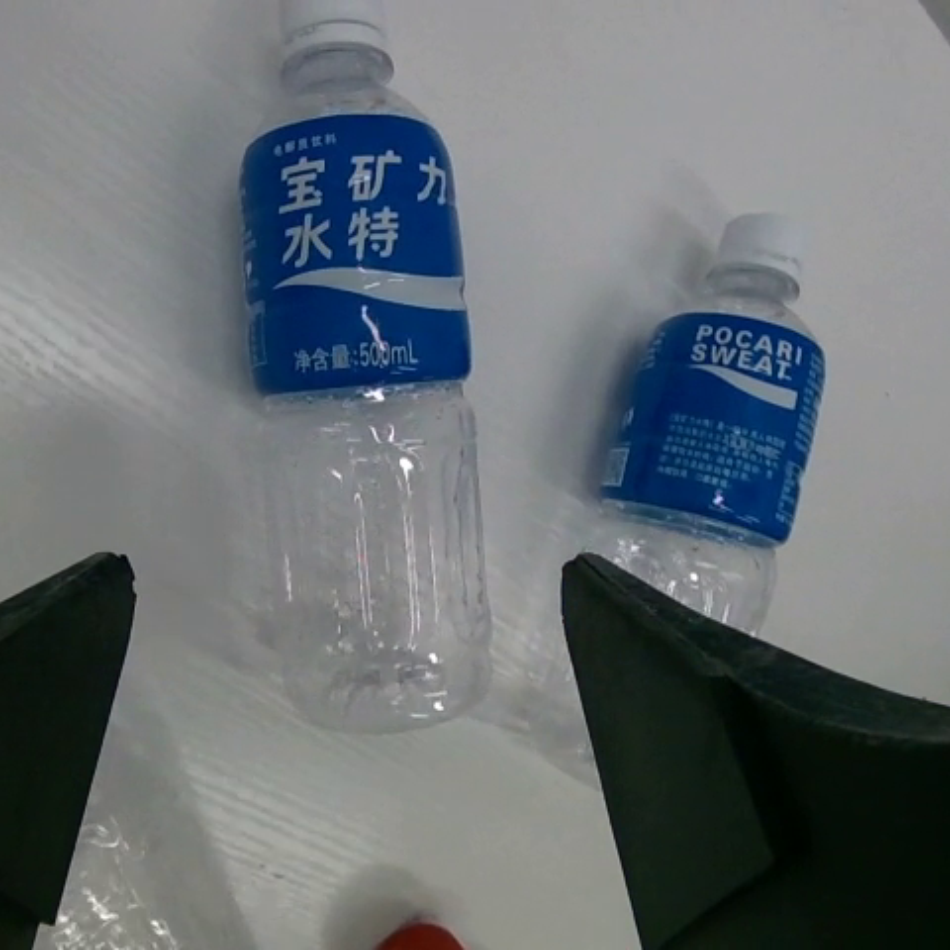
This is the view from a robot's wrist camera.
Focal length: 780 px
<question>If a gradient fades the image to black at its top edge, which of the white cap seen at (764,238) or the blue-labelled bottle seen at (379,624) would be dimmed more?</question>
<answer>the white cap</answer>
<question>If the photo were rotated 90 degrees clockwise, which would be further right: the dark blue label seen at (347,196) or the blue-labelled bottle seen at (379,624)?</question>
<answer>the dark blue label</answer>
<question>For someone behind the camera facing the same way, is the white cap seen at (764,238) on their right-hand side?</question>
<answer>yes</answer>
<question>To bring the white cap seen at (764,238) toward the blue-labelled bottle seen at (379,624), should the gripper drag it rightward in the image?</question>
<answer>no</answer>
